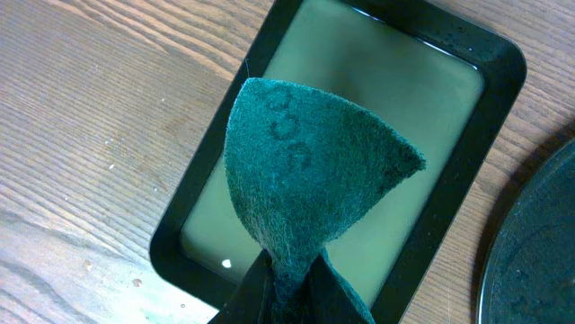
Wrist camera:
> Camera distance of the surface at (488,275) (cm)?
23.1 cm
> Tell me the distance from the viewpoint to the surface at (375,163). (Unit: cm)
8.6 cm
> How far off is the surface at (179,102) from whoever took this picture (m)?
0.255 m
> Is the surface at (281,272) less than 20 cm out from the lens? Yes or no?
yes
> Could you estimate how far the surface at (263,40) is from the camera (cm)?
25.0 cm
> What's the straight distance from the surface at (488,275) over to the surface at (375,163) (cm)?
21.6 cm
